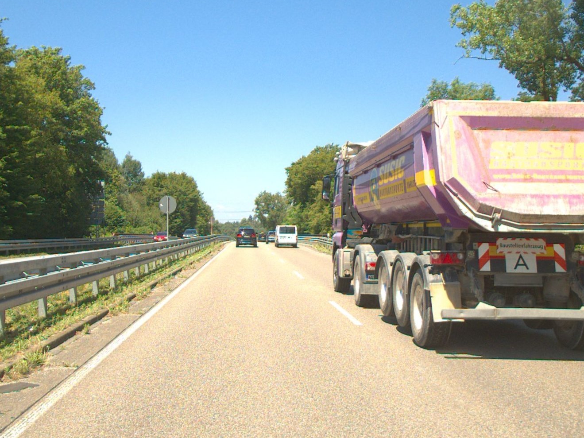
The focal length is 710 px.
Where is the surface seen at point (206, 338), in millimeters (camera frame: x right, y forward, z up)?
(-1223, 10115, -1623)

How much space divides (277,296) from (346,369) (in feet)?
28.6

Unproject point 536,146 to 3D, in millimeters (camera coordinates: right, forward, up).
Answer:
(2621, 7832, 740)

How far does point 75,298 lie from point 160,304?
1.95m

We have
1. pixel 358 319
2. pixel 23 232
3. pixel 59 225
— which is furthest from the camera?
pixel 59 225

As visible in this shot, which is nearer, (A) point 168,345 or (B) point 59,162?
(A) point 168,345

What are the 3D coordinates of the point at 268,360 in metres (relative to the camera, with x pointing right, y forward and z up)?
(-0.28, 8.50, -1.60)

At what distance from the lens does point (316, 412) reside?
240 inches

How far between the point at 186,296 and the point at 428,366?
902 centimetres

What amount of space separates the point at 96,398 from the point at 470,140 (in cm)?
462

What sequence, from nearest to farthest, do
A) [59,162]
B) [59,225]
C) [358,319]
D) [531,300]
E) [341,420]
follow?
[341,420]
[531,300]
[358,319]
[59,162]
[59,225]

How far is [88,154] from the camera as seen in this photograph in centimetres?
5684

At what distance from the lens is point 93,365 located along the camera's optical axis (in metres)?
7.91

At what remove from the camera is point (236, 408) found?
6.16 metres

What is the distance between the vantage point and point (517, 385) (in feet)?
24.4

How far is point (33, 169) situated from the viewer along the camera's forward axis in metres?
51.9

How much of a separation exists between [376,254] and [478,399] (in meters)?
7.00

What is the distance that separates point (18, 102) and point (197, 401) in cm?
4326

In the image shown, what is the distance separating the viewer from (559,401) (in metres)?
6.76

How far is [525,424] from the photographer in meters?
5.97

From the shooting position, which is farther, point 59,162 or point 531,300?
point 59,162

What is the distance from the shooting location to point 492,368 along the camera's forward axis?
27.5 ft

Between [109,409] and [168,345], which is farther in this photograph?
[168,345]
